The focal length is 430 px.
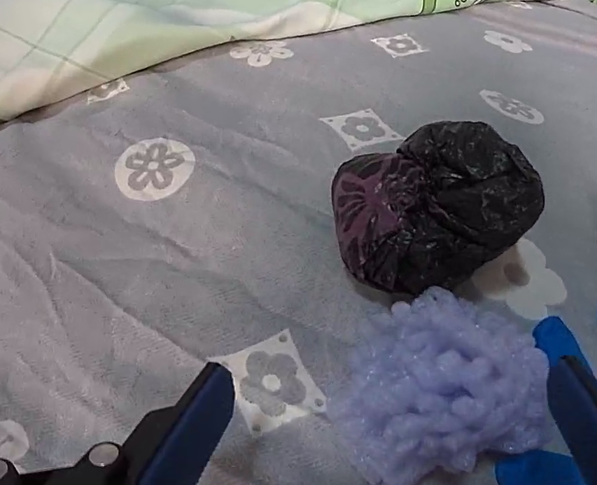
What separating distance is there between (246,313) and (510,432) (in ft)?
0.351

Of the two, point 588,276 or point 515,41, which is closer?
point 588,276

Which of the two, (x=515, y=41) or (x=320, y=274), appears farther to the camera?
(x=515, y=41)

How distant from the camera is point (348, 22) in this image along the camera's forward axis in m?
0.333

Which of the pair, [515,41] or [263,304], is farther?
[515,41]

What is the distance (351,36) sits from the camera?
0.325m

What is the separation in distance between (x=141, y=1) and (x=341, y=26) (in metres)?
0.198

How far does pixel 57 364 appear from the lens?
150mm

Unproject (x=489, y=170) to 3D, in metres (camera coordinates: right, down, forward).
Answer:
(0.066, -0.026, 0.139)

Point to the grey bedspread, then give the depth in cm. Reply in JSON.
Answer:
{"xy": [38, 277], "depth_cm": 17.4}

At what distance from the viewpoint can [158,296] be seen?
0.172 metres

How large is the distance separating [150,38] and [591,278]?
0.319m

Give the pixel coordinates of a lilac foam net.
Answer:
(446,402)

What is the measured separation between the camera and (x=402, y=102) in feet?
0.847

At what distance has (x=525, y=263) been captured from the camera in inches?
6.89

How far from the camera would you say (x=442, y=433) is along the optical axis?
0.115m

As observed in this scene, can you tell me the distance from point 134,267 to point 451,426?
0.463 ft

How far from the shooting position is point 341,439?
0.444 ft

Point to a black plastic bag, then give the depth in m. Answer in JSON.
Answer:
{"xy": [438, 213], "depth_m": 0.141}

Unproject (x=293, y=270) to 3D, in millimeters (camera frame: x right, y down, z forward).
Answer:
(-2, 12, 180)
